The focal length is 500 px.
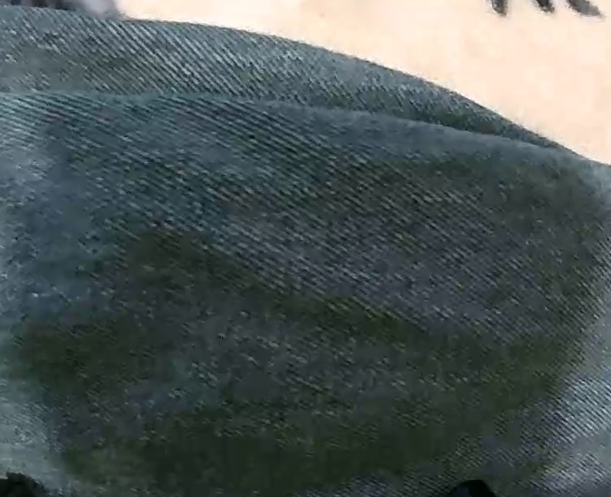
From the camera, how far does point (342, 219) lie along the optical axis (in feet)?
0.348

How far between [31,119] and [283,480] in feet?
0.331

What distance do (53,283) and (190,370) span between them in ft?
0.117

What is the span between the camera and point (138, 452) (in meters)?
0.100

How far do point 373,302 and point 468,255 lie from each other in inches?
1.01

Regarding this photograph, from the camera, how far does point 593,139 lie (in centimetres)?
12.1

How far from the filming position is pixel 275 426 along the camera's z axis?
105 mm

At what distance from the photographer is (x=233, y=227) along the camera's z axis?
102 millimetres

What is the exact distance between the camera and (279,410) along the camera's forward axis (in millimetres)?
105

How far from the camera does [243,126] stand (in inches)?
4.05

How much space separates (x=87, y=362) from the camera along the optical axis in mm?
98

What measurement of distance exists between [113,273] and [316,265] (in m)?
0.043

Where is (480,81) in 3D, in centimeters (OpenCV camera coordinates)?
(4.5, -4.4, 11.7)

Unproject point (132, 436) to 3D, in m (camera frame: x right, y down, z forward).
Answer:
(-0.038, 0.041, 0.100)

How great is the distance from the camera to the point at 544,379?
116mm

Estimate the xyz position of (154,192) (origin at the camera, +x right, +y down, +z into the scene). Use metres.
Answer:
(-0.031, -0.012, 0.100)

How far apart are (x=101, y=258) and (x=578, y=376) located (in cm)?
12.3

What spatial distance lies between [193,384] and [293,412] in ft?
0.076
